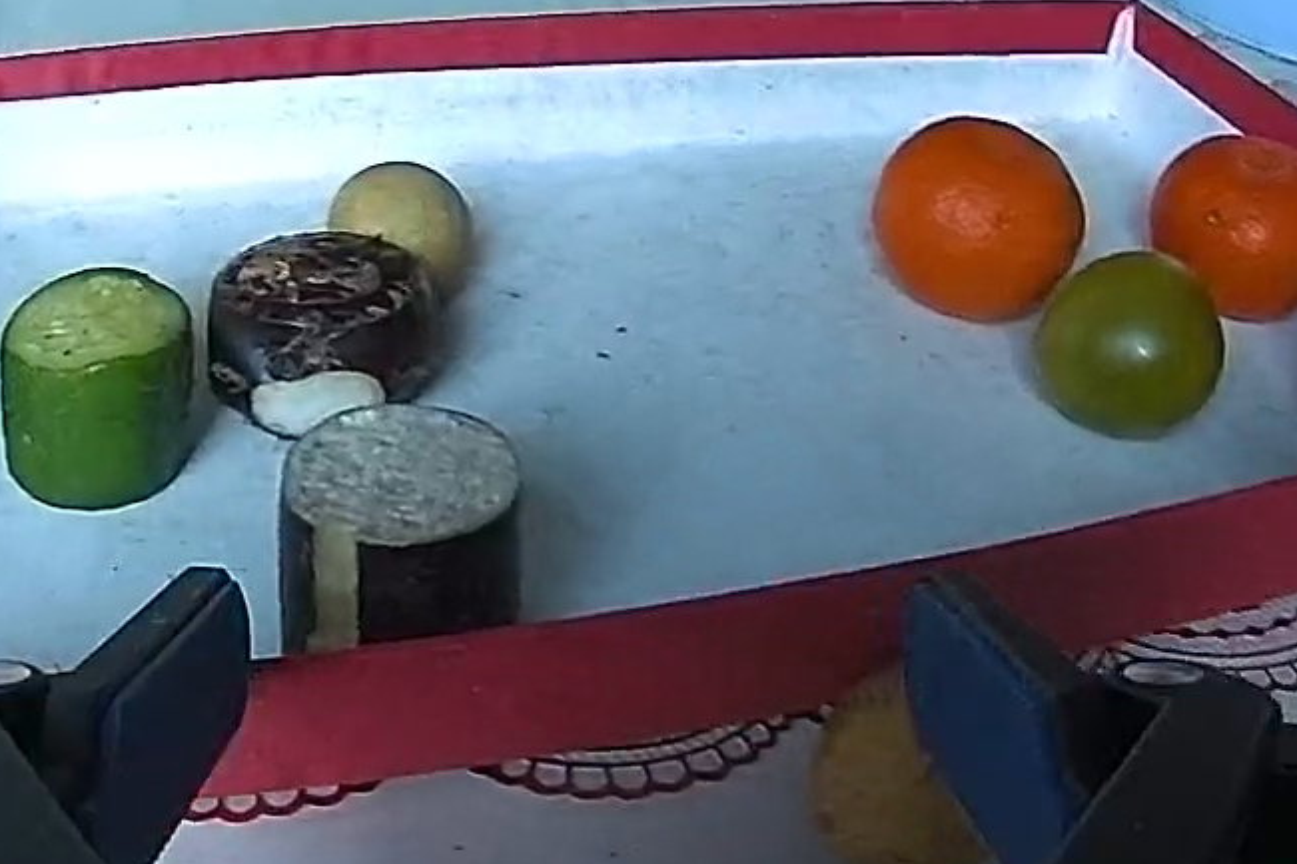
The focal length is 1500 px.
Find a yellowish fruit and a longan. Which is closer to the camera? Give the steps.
Yellowish fruit: at (876, 799), depth ≈ 17.0 cm
Longan: at (402, 220), depth ≈ 28.6 cm
Comparison: 17.0 < 28.6
Closer to the camera: yellowish fruit
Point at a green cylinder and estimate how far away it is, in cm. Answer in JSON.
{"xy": [98, 390], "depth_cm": 22.6}
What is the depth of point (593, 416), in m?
0.267
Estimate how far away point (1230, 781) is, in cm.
8.1
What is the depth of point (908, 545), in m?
0.237
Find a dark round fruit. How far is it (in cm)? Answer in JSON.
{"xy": [332, 320], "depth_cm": 25.0}
